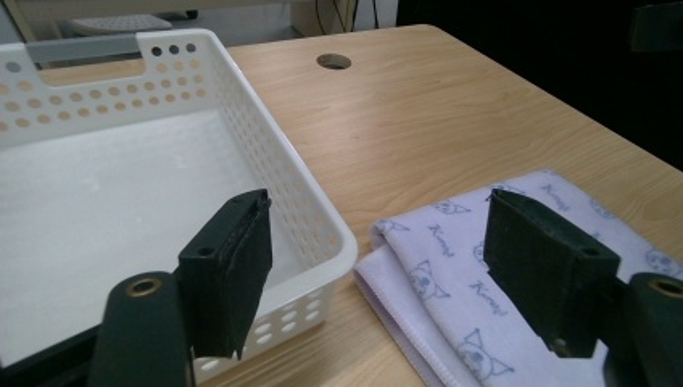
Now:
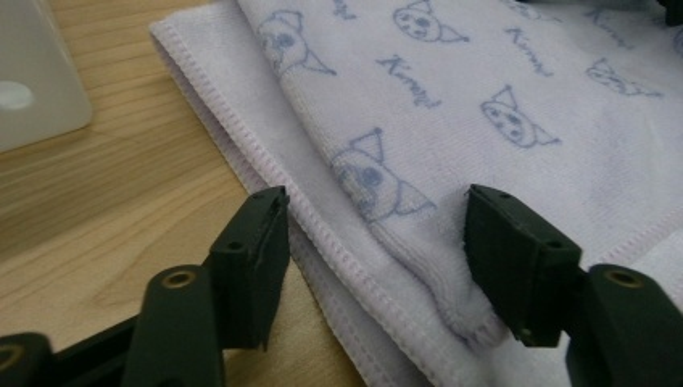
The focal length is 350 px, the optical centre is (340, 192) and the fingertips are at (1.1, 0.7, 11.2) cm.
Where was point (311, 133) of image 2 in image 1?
[444, 332]
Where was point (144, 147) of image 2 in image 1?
[351, 331]
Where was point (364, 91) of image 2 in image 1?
[466, 302]
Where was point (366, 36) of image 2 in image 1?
[461, 267]
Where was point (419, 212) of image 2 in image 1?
[504, 374]
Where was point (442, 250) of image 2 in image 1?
out of view
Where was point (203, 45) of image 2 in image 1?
[380, 275]
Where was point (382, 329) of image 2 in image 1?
out of view
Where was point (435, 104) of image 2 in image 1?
[504, 313]
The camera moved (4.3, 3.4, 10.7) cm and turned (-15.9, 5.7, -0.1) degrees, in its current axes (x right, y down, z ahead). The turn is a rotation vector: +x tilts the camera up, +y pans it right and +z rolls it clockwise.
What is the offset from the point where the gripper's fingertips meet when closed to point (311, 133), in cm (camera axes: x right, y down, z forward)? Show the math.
Same point in image 1: (444, 332)
Lens distortion: small
Without the rotation = (444, 332) rotated by (15.9, -5.7, 0.1) degrees = (401, 226)
Disparity in y = 226 - 133 = 93 px
Pixels from centre = 226 - 192 = 34 px
Depth = (focal length * move down - pixels from centre * move ahead) / disparity = (350 * 3.4 - 34 * 10.7) / 93 = (1190 - 363.8) / 93 = 826.2 / 93 = 8.9 cm
Right of the camera = (x - centre x) * depth / focal length = (311 - 340) * 8.9 / 350 = -0.7 cm
Down from the camera = (y - centre y) * depth / focal length = (133 - 192) * 8.9 / 350 = -1.5 cm
From the fingertips = (right, down, depth) - fingertips = (-0.7, -1.5, 8.9) - (1.1, 0.7, 11.2) = (-1.8, -2.2, -2.3) cm
If I closed now, would that point be between the fingertips? no
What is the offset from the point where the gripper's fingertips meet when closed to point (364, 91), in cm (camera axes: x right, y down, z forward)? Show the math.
Same point in image 1: (466, 302)
Lens distortion: small
Without the rotation = (466, 302) rotated by (15.9, -5.7, 0.1) degrees = (423, 200)
Disparity in y = 200 - 91 = 109 px
Pixels from centre = 200 - 192 = 8 px
Depth = (focal length * move down - pixels from centre * move ahead) / disparity = (350 * 3.4 - 8 * 10.7) / 109 = (1190 - 85.6) / 109 = 1104.4 / 109 = 10.1 cm
Right of the camera = (x - centre x) * depth / focal length = (364 - 340) * 10.1 / 350 = 0.7 cm
Down from the camera = (y - centre y) * depth / focal length = (91 - 192) * 10.1 / 350 = -2.9 cm
From the fingertips = (right, down, depth) - fingertips = (0.7, -2.9, 10.1) - (1.1, 0.7, 11.2) = (-0.4, -3.6, -1.1) cm
If I closed now, would that point be between the fingertips? no
